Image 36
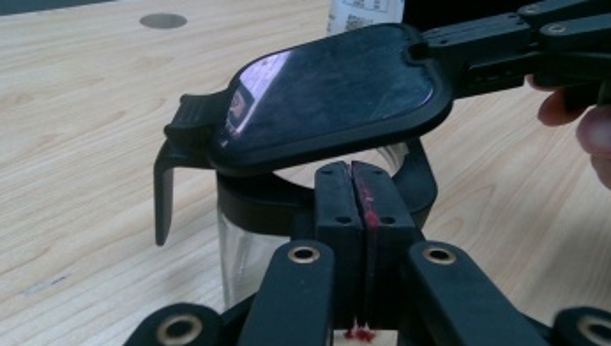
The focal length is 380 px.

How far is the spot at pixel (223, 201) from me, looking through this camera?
10.8 cm
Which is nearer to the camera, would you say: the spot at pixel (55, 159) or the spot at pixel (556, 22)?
The spot at pixel (556, 22)
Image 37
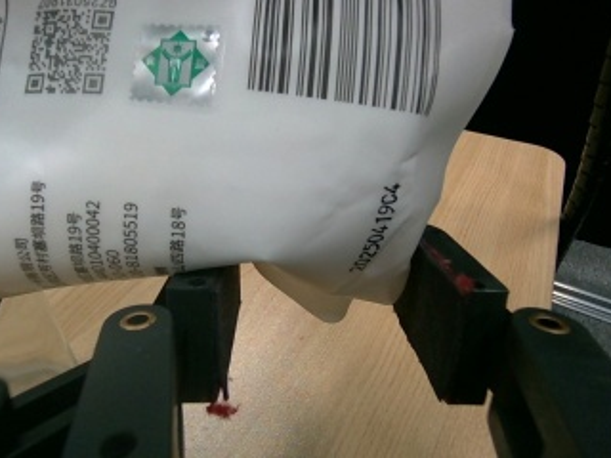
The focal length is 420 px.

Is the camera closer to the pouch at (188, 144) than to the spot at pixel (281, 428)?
Yes
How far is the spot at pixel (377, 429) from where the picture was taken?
15.4 cm
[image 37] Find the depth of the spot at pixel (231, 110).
7.5 cm
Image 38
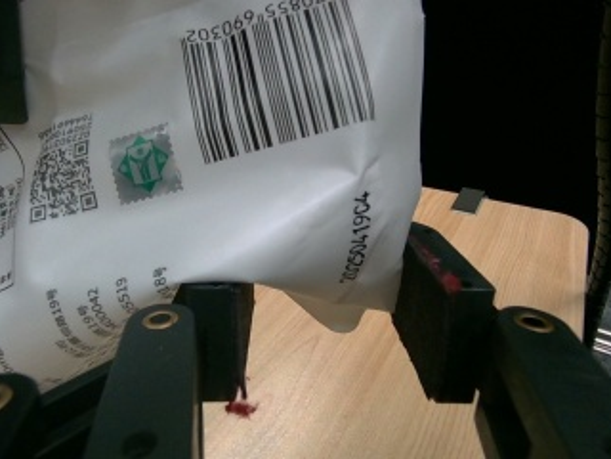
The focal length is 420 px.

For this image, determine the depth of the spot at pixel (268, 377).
22.7 cm
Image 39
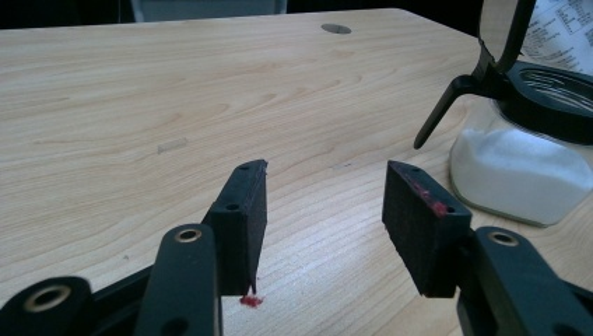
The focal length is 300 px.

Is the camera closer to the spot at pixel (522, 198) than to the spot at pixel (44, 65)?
Yes
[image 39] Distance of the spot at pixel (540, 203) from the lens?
19.2 cm
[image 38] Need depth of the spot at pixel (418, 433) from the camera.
19.7 cm
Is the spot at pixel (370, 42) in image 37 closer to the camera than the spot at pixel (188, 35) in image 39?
Yes
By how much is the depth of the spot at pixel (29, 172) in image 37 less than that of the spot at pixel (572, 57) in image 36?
5.4 cm
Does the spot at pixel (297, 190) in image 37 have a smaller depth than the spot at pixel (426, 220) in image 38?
Yes
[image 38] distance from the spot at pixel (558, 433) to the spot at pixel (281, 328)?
21.8 cm
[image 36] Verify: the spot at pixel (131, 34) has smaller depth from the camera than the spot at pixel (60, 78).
No
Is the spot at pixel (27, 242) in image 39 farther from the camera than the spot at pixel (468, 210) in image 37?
No
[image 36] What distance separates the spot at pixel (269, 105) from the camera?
12.4 cm
